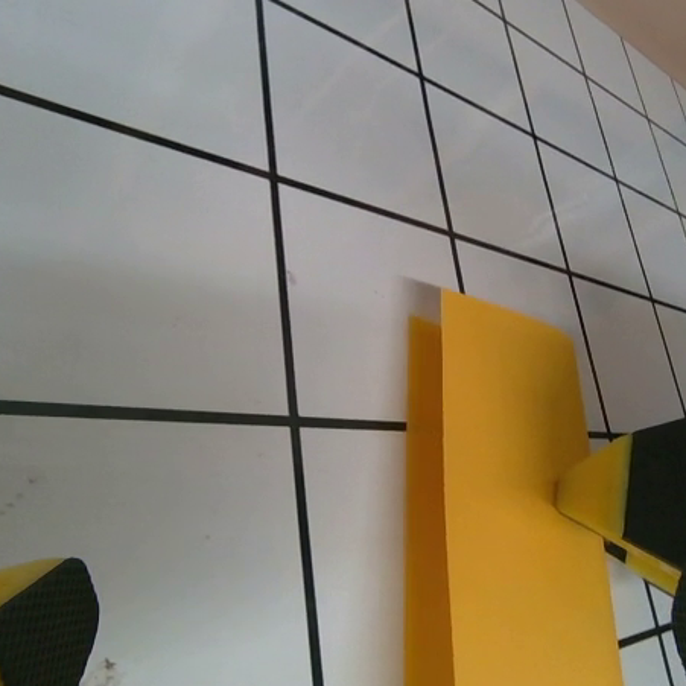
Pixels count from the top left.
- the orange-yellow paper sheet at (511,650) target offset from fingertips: 45mm to the right, then 106mm down, then 73mm forward
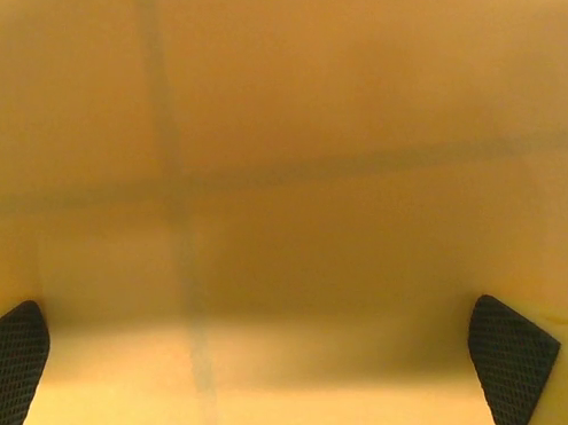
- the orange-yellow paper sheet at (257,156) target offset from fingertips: 0mm to the right, then 33mm up, then 10mm forward
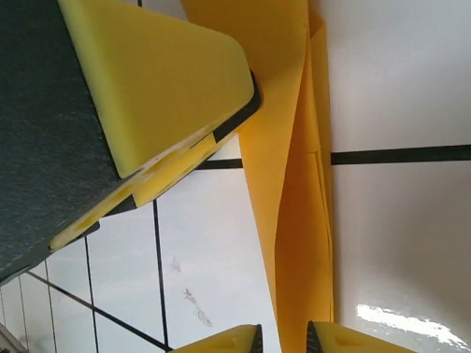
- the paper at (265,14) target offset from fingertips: 6mm to the left, then 75mm up, then 72mm forward
